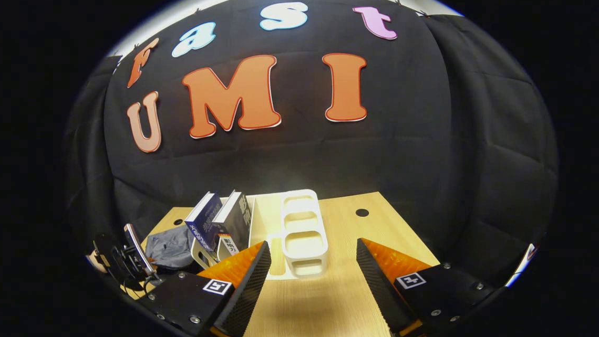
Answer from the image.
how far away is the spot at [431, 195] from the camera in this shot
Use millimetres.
The depth is 687 mm.
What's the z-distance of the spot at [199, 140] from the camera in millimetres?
Maybe 545 mm.
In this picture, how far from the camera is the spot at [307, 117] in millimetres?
The camera is 533 mm from the spot at [307, 117].
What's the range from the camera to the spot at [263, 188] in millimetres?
The spot at [263, 188] sits about 685 mm away.
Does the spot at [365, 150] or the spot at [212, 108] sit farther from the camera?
The spot at [365, 150], I'd say.
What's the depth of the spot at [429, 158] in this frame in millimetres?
It's about 620 mm away.
